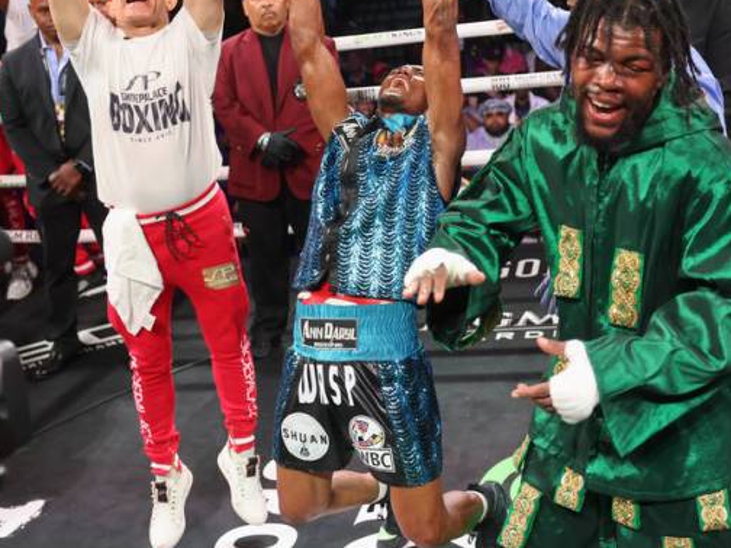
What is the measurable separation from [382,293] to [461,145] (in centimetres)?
46

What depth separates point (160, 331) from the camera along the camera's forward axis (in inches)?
135

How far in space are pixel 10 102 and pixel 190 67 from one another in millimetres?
1661

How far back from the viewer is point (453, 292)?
2.33 metres

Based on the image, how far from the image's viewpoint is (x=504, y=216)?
2.34 meters

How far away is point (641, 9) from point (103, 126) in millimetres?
1804

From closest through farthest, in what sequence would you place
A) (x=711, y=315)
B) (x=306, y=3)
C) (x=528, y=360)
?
(x=711, y=315)
(x=306, y=3)
(x=528, y=360)

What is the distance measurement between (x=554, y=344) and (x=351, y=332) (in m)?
0.98

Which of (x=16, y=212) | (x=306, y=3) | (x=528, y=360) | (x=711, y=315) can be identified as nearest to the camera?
(x=711, y=315)

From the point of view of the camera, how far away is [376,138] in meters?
2.90

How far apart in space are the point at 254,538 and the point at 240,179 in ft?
5.82

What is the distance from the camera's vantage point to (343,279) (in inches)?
113

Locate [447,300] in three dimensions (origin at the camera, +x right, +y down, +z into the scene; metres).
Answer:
(0.17, 0.05, 2.33)

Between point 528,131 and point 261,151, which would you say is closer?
point 528,131

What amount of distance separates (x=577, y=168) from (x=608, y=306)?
270 millimetres

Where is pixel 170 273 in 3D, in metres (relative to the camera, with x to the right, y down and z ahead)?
(-0.58, 0.00, 3.43)

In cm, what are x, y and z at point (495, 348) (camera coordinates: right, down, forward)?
(50, 29, 445)

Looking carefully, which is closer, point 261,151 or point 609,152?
point 609,152

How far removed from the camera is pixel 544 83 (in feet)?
15.0

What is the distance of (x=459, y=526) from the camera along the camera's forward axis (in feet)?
9.82

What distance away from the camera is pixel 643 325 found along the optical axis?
2.15 m

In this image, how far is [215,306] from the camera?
11.3ft

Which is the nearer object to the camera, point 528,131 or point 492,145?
point 528,131
